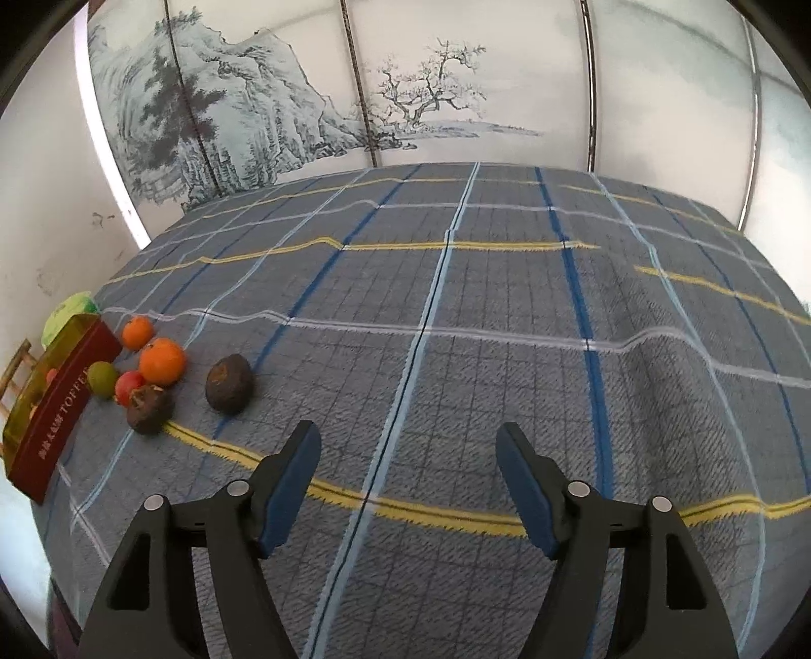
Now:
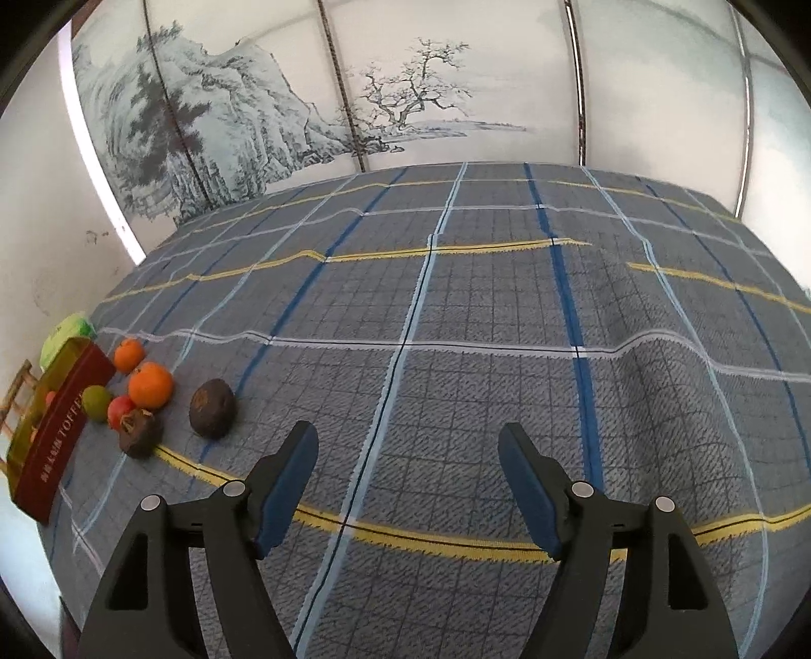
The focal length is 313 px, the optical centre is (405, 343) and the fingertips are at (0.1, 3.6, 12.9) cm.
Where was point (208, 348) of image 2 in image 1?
[222, 327]
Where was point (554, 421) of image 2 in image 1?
[567, 406]
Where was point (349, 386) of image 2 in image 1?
[370, 366]
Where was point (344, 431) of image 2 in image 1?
[366, 410]
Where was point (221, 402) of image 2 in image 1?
[241, 377]
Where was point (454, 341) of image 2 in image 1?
[472, 329]
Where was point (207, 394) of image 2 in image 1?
[226, 368]
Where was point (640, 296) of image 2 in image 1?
[646, 297]
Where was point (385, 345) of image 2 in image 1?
[405, 330]
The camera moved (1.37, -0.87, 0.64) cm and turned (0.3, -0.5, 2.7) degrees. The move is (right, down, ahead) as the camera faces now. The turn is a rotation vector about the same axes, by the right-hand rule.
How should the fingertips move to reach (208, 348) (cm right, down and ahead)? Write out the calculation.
In image 1: (222, 327)
Lens distortion: too large to triangulate
Estimated depth ≈ 22.8 cm
Right of the camera ≈ -16.9 cm
Down from the camera ≈ 0.4 cm
Offset = (right, down, depth) - fingertips = (-16.9, 0.4, 22.8) - (0.1, 3.6, 12.9) = (-17.0, -3.2, 9.9) cm
Between the fingers? no
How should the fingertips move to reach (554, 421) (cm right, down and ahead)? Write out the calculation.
In image 1: (567, 406)
Lens distortion: too large to triangulate
Estimated depth ≈ 13.5 cm
Right of the camera ≈ 7.2 cm
Down from the camera ≈ 3.8 cm
Offset = (right, down, depth) - fingertips = (7.2, 3.8, 13.5) - (0.1, 3.6, 12.9) = (7.1, 0.2, 0.6) cm
Between the fingers? no
